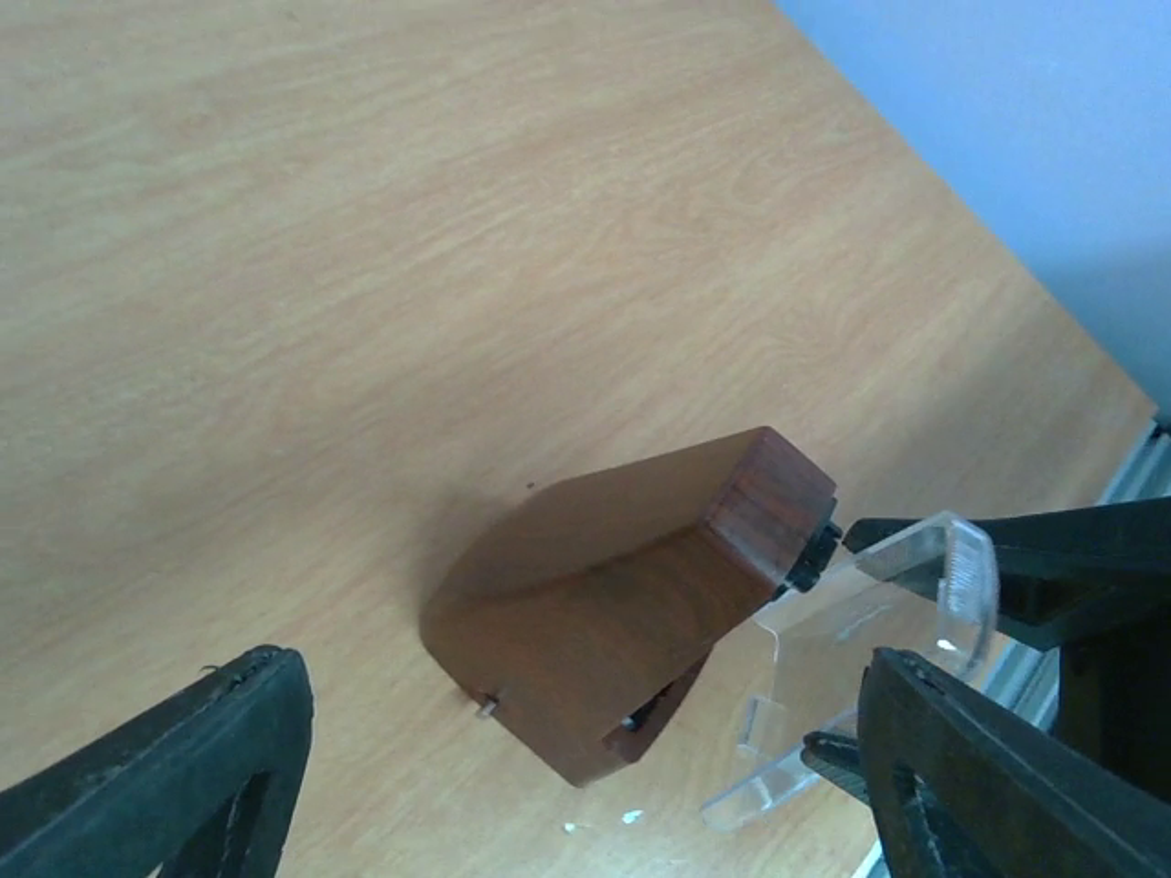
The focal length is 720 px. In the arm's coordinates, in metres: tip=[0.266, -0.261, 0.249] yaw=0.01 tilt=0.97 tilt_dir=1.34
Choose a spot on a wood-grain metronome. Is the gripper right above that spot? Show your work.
Wood-grain metronome: at (579, 617)
Where the gripper would land: (396, 760)
Offset right in the image ≈ 0.036 m
Offset up in the image ≈ 0.036 m
Image right, in the arm's axes = (cos(yaw), sin(yaw)) = (cos(0.01), sin(0.01)) = (1.000, 0.010)
Image up, in the arm's axes = (-sin(yaw), cos(yaw)) = (-0.010, 1.000)
Move = offset right * image right + offset up * image up = 0.036 * (1.000, 0.010) + 0.036 * (-0.010, 1.000) = (0.036, 0.036) m
New position = tip + move = (0.266, -0.261) + (0.036, 0.036) = (0.302, -0.225) m
Length of the move = sqrt(0.036^2 + 0.036^2) = 0.051 m
Lined up (within 0.02 m)? 0.051 >= 0.02, so no
